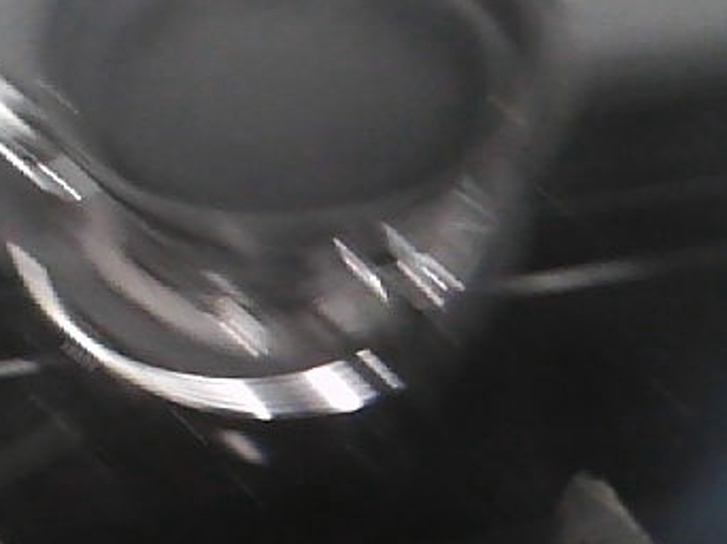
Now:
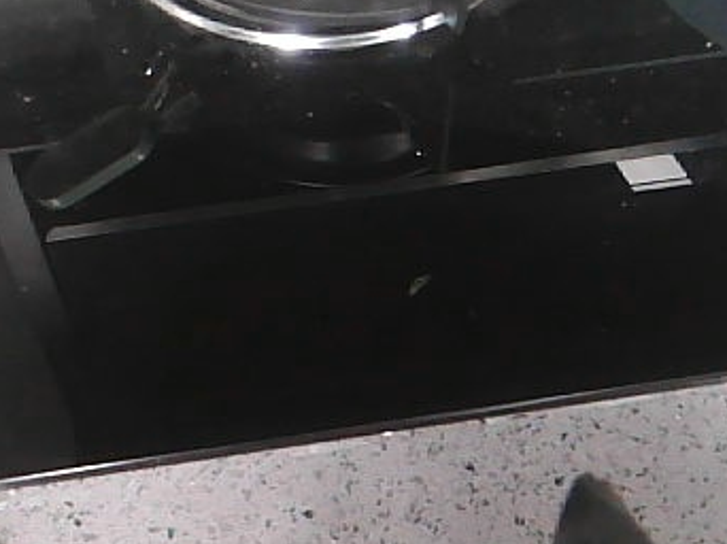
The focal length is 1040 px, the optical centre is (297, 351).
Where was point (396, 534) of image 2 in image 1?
out of view
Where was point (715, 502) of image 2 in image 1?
out of view
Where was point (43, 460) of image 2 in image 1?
out of view
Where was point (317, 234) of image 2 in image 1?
out of view
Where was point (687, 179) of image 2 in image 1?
out of view
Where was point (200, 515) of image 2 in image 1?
out of view
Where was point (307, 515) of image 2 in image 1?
out of view
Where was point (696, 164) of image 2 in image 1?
out of view
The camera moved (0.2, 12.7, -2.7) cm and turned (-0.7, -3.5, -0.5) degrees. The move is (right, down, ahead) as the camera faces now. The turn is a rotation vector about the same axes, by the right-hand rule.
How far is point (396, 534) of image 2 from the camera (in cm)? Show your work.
Match in image 1: out of view, so can't triangulate
Depth by eye ≈ 28.3 cm
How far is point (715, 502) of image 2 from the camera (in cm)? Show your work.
Match in image 1: out of view, so can't triangulate
Depth by eye ≈ 28.5 cm
